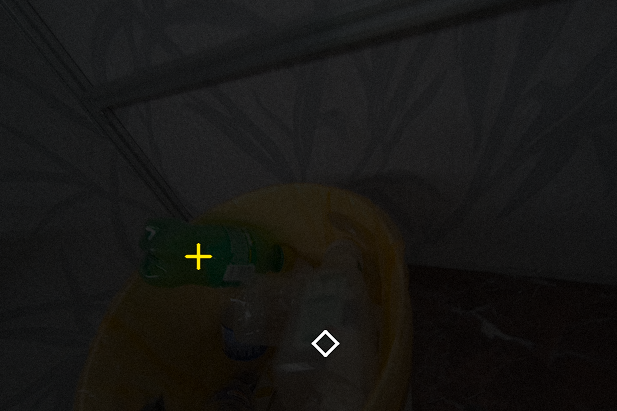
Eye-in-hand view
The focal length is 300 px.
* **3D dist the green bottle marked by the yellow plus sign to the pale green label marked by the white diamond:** 14.8 cm
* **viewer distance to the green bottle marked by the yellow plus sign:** 27.8 cm
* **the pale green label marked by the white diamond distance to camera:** 20.0 cm
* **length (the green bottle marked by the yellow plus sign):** 15.8 cm
